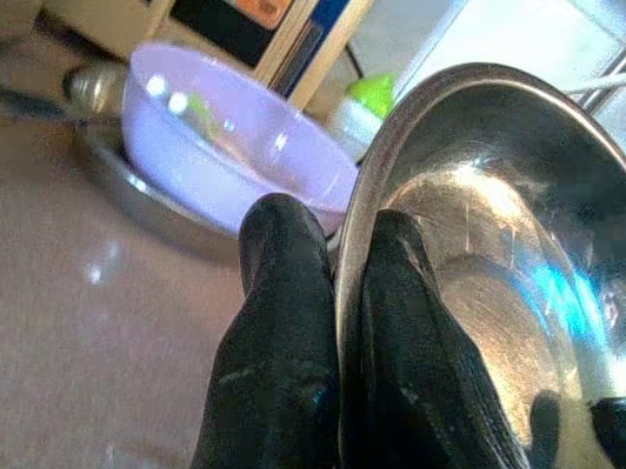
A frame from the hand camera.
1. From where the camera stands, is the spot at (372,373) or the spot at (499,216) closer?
The spot at (372,373)
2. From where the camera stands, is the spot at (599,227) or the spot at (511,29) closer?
The spot at (599,227)
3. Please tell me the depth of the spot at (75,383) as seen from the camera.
15.0 centimeters
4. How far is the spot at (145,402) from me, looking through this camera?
16.0 centimeters
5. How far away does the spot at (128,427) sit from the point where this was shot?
15.0 centimeters
